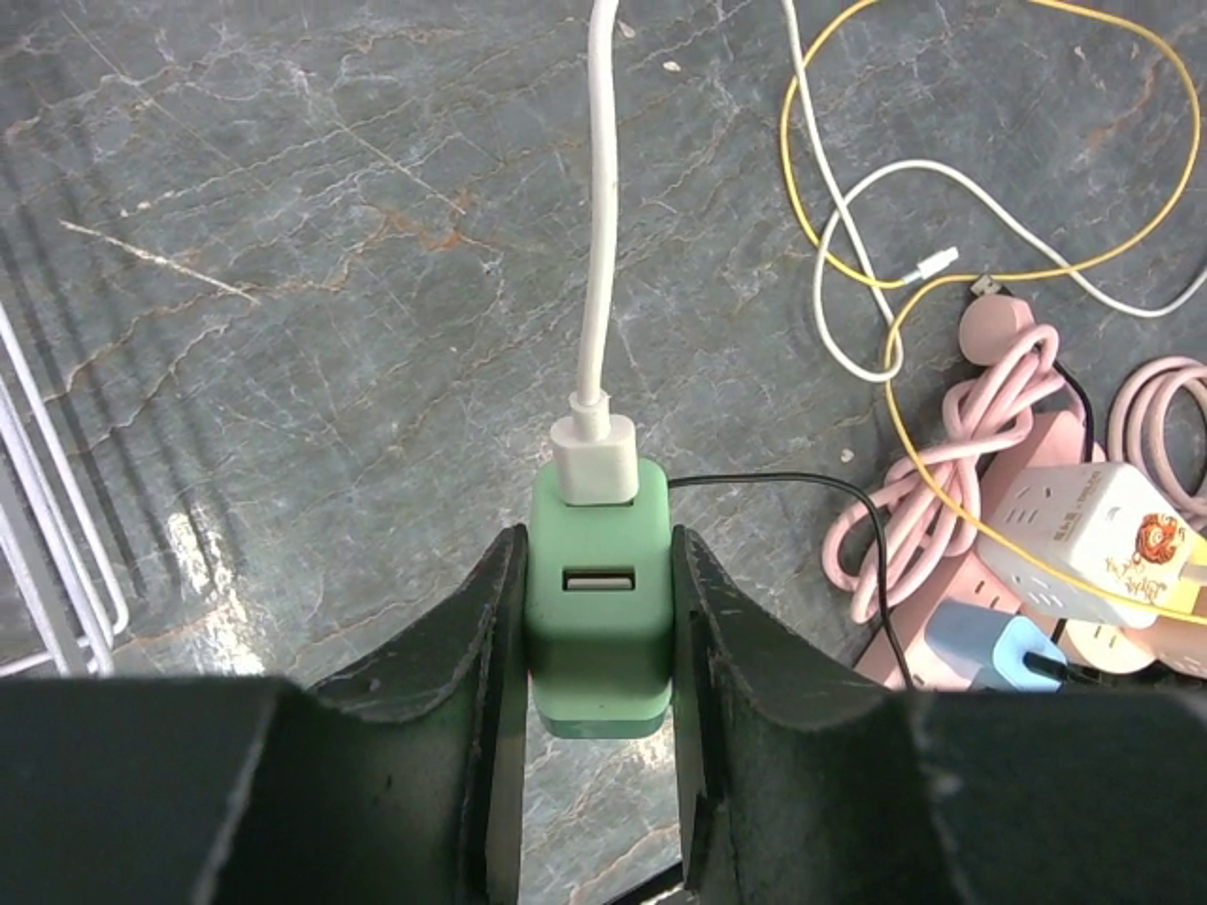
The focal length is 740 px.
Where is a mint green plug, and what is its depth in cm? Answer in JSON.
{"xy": [596, 602], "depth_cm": 12.3}
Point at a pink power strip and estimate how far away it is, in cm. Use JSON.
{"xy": [962, 579], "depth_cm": 36.1}
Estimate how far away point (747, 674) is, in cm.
7.7
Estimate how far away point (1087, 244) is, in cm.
42.8
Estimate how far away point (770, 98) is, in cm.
35.6
